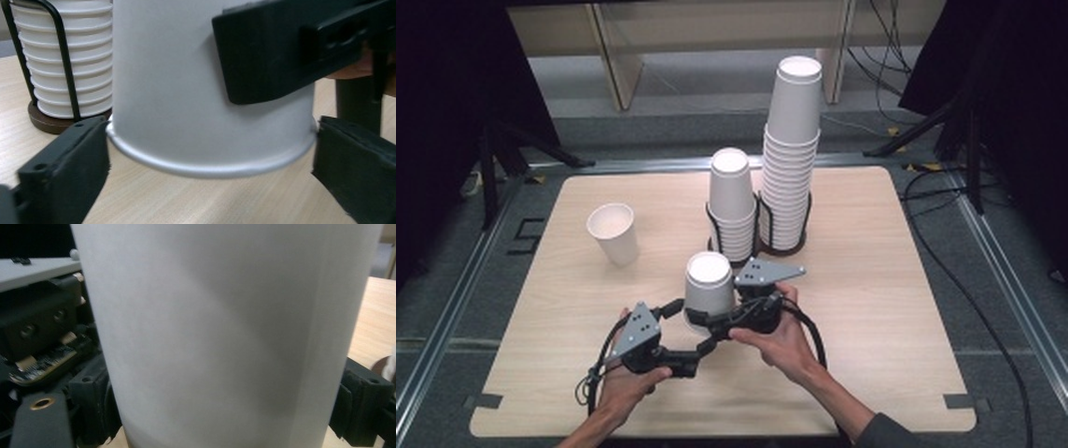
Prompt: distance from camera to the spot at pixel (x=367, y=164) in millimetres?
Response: 71

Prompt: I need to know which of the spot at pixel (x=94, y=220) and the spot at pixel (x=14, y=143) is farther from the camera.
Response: spot at pixel (x=14, y=143)

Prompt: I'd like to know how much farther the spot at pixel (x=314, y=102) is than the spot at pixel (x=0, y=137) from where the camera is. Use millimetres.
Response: 122

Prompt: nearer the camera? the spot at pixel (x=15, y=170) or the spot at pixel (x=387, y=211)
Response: spot at pixel (x=387, y=211)

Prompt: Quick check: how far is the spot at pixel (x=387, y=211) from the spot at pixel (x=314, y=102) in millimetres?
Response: 317

